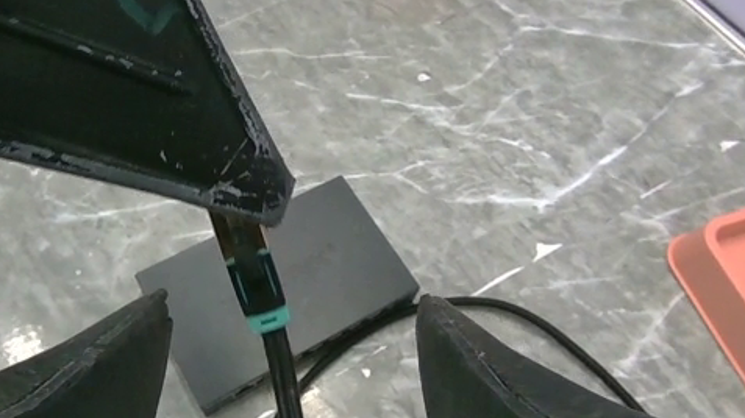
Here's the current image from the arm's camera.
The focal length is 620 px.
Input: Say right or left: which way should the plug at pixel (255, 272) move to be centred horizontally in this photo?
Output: right
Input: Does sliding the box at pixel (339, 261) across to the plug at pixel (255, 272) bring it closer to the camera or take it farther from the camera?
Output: closer
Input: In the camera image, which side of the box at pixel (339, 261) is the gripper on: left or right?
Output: left
